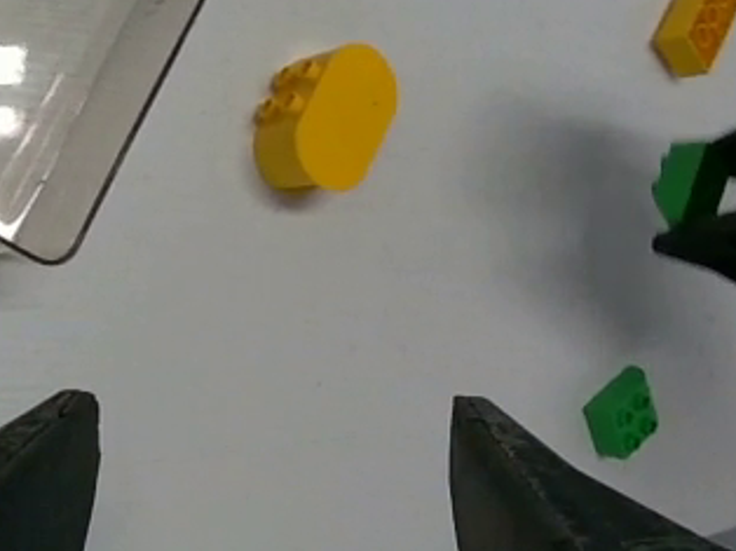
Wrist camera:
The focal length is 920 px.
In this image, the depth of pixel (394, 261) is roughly 16.9 inches.
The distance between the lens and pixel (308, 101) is 14.2 inches.
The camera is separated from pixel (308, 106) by 14.2 inches.
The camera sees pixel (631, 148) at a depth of 21.3 inches.
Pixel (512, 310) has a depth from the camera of 18.9 inches.
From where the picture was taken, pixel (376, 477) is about 16.8 inches away.
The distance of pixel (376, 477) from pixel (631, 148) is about 9.8 inches.
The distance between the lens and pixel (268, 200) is 15.2 inches.
